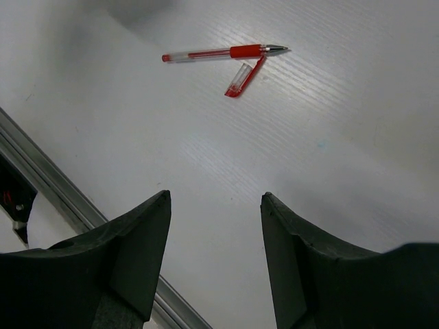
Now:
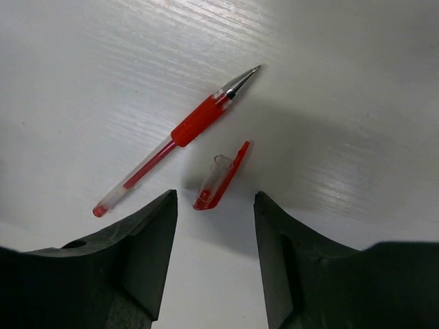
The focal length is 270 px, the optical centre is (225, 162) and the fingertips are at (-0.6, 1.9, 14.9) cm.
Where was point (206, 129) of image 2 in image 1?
[248, 58]
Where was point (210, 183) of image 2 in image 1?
[237, 82]
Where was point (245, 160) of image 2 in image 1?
[260, 68]
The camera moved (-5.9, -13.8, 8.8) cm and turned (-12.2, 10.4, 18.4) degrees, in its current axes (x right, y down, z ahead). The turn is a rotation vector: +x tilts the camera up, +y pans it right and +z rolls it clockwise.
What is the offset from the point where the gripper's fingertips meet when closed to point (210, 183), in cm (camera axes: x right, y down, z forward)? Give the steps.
In image 1: (237, 82)
Lens distortion: small
Corrected for the turn = (237, 82) rotated by (12.2, -10.4, -18.4) degrees = (148, 22)
Parallax in y = 22 − 183 = -161 px
Pixels from centre = 22 − 162 = -140 px
Depth = (focal length × move down − pixels from centre × move ahead) ÷ parallax = (270 × (-13.8) − (-140) × 8.8) ÷ (-161) = (-3726 − (-1232)) ÷ (-161) = -2494 ÷ (-161) = 15.5 cm
Right of the camera = (x − centre x) × depth ÷ focal length = (210 − 225) × 15.5 ÷ 270 = -0.9 cm
Down from the camera = (y − centre y) × depth ÷ focal length = (183 − 162) × 15.5 ÷ 270 = 1.2 cm
From the fingertips = (right, down, depth) − fingertips = (-0.9, 1.2, 15.5) − (-0.6, 1.9, 14.9) = (-0.3, -0.7, 0.6) cm
Would the fingertips close on that exact spot? maybe
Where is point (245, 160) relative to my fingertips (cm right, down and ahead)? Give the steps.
In image 1: (260, 68)
Lens distortion: small
Corrected for the turn = (260, 68) rotated by (12.2, -10.4, -18.4) degrees = (168, -1)
Parallax in y = -1 − 160 = -161 px
Pixels from centre = -1 − 162 = -163 px
Depth = (focal length × move down − pixels from centre × move ahead) ÷ parallax = (270 × (-13.8) − (-163) × 8.8) ÷ (-161) = (-3726 − (-1434.4)) ÷ (-161) = -2291.6 ÷ (-161) = 14.2 cm
Right of the camera = (x − centre x) × depth ÷ focal length = (245 − 225) × 14.2 ÷ 270 = 1.1 cm
Down from the camera = (y − centre y) × depth ÷ focal length = (160 − 162) × 14.2 ÷ 270 = -0.1 cm
From the fingertips = (right, down, depth) − fingertips = (1.1, -0.1, 14.2) − (-0.6, 1.9, 14.9) = (1.7, -2.0, -0.7) cm
Would the fingertips close on that exact spot? maybe
